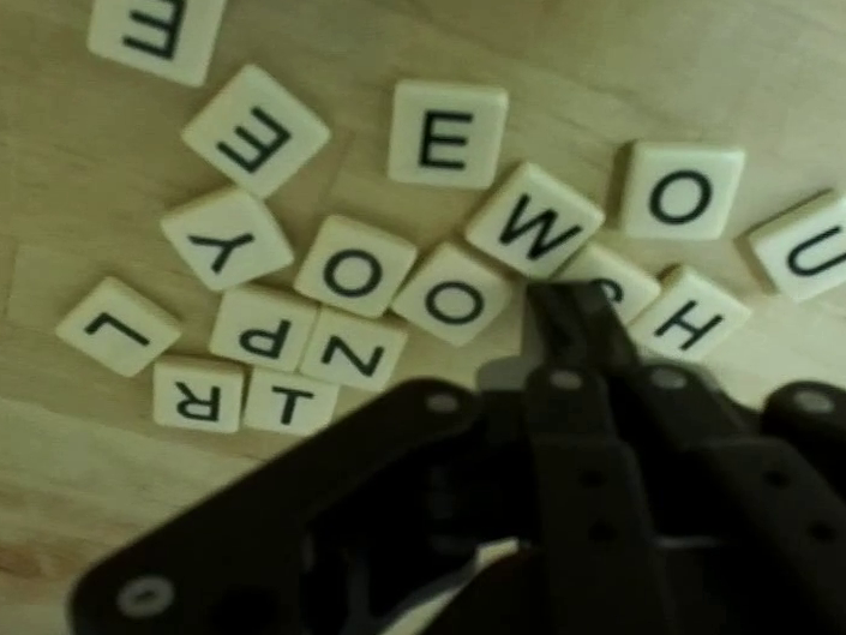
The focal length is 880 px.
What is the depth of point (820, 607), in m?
0.08
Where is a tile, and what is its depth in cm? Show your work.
Pixel: (629, 277)
Edge pixels: (573, 257), (647, 306)
Apparent size = √((647 - 573)² + (306 - 257)²) = 89 px
Real size ≈ 1.8 cm
Depth = focal length × real size / apparent size = 880 × 1.8 / 89 = 17.8 cm
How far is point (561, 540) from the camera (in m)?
0.09
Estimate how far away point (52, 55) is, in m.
0.14
